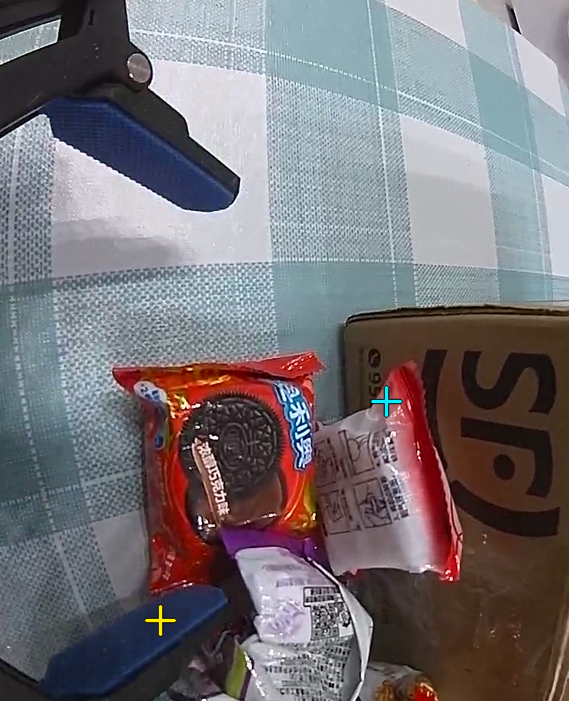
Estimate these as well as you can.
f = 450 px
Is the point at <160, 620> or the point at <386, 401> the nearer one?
The point at <160, 620>
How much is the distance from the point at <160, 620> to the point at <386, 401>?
10.6 cm
